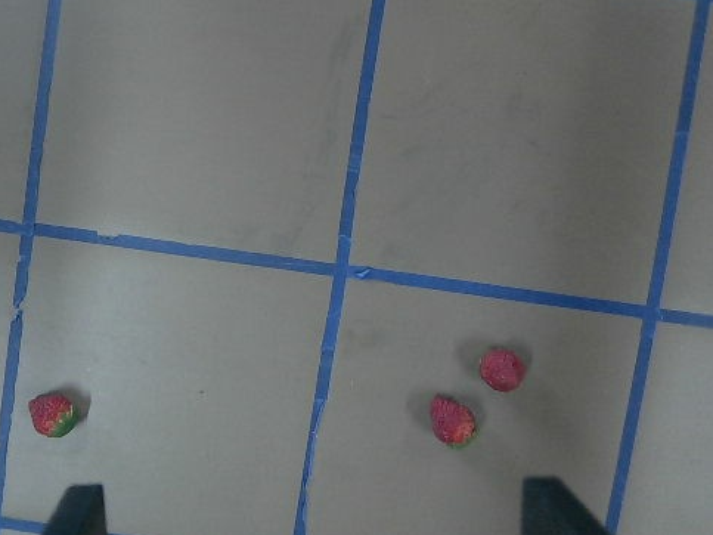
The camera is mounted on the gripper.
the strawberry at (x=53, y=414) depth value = 51 centimeters
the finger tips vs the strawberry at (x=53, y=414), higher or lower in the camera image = lower
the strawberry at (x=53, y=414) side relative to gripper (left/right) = left
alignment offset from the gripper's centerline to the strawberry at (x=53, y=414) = 17 centimeters left, 10 centimeters down
